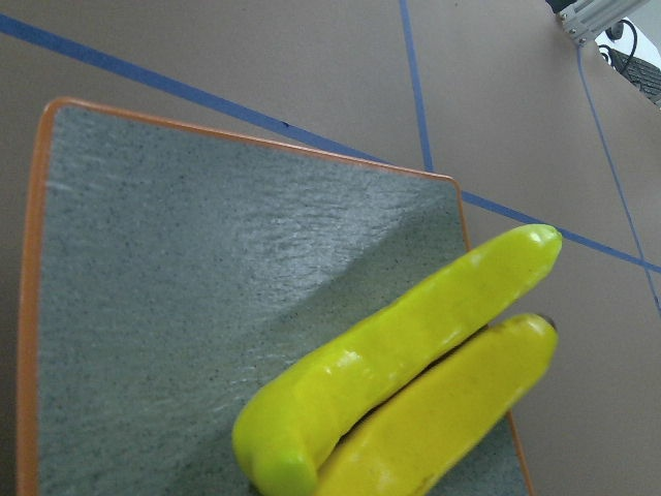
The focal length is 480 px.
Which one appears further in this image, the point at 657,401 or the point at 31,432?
the point at 657,401

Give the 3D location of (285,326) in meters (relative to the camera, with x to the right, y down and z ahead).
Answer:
(-0.018, 0.030, 0.191)

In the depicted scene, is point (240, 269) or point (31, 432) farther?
point (240, 269)

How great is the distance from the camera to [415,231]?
0.24 m

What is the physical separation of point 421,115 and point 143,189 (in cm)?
29.0

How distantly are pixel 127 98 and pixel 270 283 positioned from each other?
5.00 inches

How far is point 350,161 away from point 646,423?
17.07 inches

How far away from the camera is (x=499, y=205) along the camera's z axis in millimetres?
430

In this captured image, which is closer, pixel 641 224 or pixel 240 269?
pixel 240 269

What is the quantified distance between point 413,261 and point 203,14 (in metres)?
0.20

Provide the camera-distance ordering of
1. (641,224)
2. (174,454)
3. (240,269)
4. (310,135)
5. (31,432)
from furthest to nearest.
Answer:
(641,224) → (310,135) → (240,269) → (174,454) → (31,432)

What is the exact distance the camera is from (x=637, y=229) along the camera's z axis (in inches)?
25.01

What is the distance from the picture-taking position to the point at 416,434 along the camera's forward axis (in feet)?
0.56

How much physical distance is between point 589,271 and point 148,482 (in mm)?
484

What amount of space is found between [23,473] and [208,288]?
76 millimetres

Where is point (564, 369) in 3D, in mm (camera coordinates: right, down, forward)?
(198, 101, 404)

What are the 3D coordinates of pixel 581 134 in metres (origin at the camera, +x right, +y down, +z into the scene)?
(0.327, -0.150, 0.623)

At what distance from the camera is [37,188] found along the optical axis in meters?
0.14

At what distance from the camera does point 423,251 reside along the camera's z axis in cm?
24.3

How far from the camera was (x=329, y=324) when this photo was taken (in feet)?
0.66

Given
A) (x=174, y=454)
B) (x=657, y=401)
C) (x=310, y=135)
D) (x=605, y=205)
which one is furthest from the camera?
(x=605, y=205)

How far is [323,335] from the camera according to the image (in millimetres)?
199

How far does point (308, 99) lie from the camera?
1.055 feet
